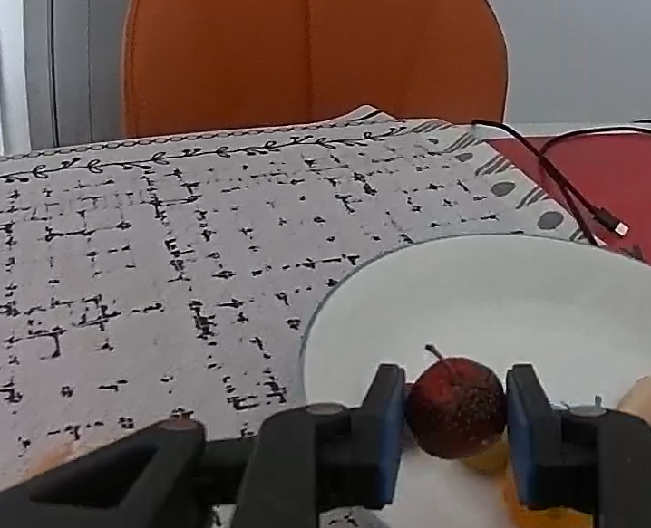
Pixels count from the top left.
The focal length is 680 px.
Prompt: The point at (10, 382) or the point at (85, 501): which one is nearer the camera?
Response: The point at (85, 501) is closer to the camera.

Prompt: The point at (170, 111) or the point at (461, 270): which one is nearer the camera?
Response: The point at (461, 270) is closer to the camera.

Prompt: The point at (612, 492) or the point at (35, 170): which one is nearer the camera?
Response: The point at (612, 492) is closer to the camera.

Prompt: Taking depth into account, what's the distance between the point at (612, 492) and the point at (170, 111)? Roughly is fine.
Response: Roughly 61 cm in a straight line.

Prompt: What's the as-the-crow-flies distance from the point at (85, 501) to the point at (304, 67)? Roughly is fine.
Response: Close to 72 cm.

Prompt: Range to the point at (304, 67)? Roughly is fine.
Response: The camera is 76 cm from the point at (304, 67).

